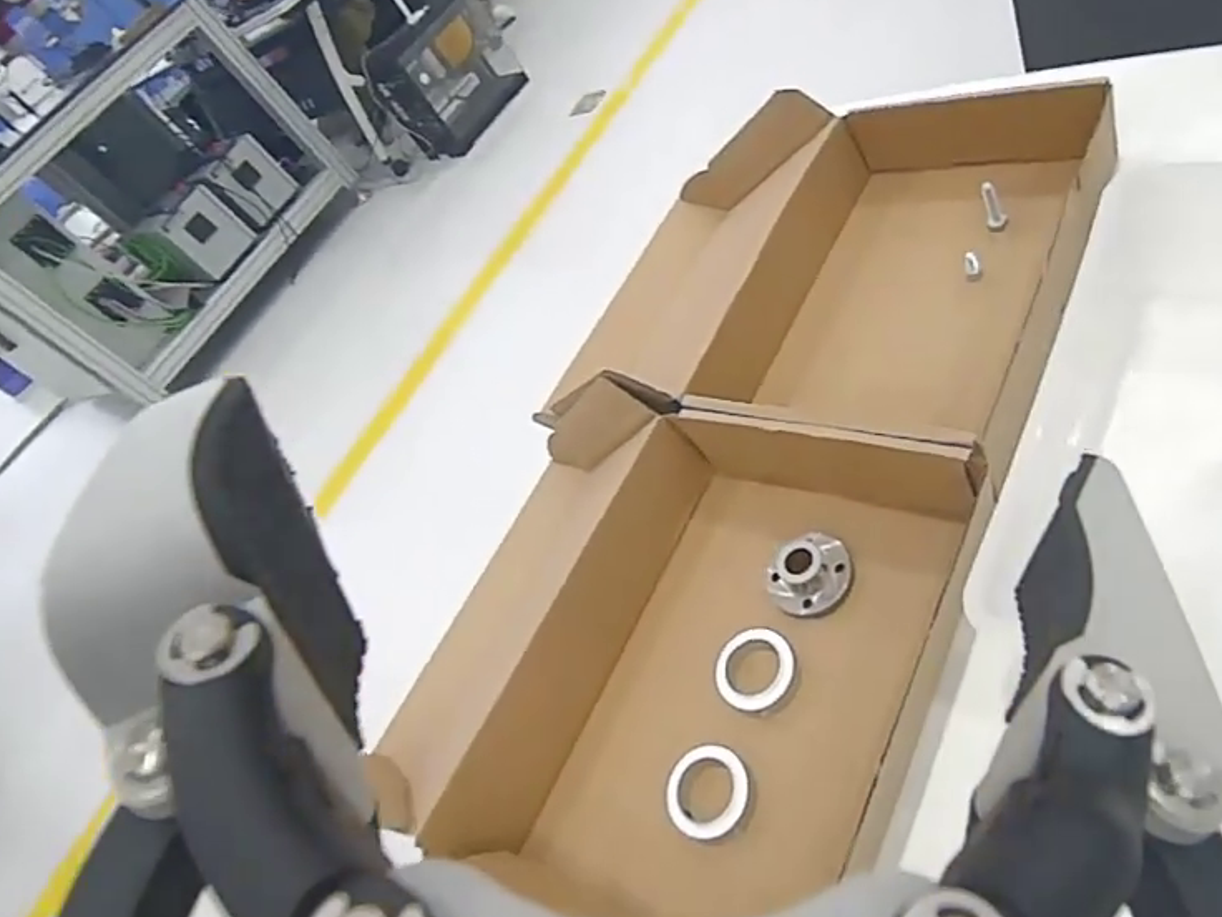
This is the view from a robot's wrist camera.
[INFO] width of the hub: 2.1 inches
